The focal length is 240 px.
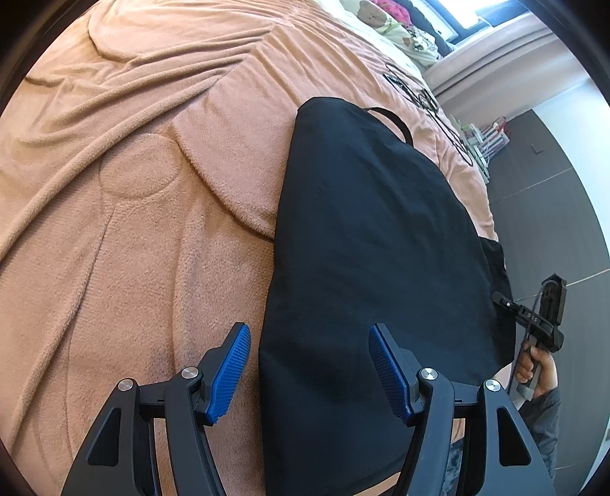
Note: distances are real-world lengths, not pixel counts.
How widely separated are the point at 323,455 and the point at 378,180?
0.201 m

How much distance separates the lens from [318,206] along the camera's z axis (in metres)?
0.143

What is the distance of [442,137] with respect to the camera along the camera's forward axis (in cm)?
41.0

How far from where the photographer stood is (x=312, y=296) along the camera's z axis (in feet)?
0.407

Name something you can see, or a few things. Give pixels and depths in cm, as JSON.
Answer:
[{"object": "blanket", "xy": [145, 214], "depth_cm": 10.1}, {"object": "black pants", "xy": [366, 244], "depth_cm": 15.6}]

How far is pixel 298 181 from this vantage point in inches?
5.81

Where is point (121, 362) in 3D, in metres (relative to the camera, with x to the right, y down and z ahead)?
(-0.085, 0.045, 0.075)

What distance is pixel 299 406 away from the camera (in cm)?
10.2

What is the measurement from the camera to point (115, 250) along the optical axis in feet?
0.286

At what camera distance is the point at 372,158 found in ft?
0.610

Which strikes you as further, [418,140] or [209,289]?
[418,140]

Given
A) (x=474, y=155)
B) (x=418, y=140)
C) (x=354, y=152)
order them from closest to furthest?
(x=354, y=152), (x=418, y=140), (x=474, y=155)

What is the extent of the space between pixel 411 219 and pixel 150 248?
0.654ft

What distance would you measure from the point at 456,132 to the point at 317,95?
66.4 centimetres

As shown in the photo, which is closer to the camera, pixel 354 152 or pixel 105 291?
pixel 105 291

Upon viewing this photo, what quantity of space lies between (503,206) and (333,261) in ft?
5.586

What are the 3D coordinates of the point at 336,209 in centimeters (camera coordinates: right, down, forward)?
(2.0, -3.5, 14.9)

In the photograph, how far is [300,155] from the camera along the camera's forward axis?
6.18 inches
